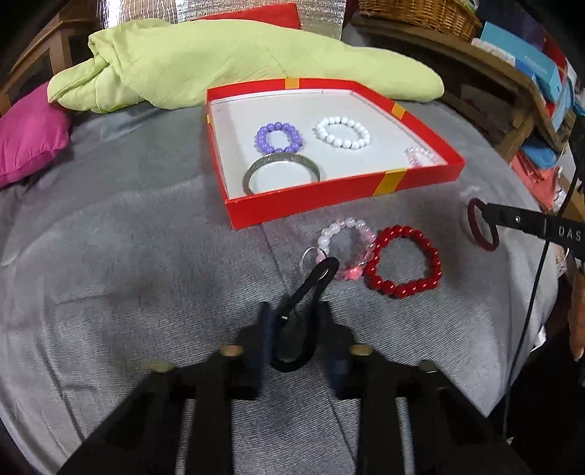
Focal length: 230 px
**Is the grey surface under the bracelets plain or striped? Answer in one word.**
Plain

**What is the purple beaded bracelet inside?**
The red-edged white box

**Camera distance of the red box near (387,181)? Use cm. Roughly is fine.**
Roughly 17 centimetres.

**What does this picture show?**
A black gripper reaches over a grey cushioned surface where bracelets lie beside and inside an open red-edged box, with a pale green cloth or pillow behind it.

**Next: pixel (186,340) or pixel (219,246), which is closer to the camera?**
Pixel (186,340).

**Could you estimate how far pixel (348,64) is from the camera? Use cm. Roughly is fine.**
Roughly 30 centimetres.

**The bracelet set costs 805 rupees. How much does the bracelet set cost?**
805 rupees

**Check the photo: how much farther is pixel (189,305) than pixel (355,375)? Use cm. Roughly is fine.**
Roughly 6 centimetres.

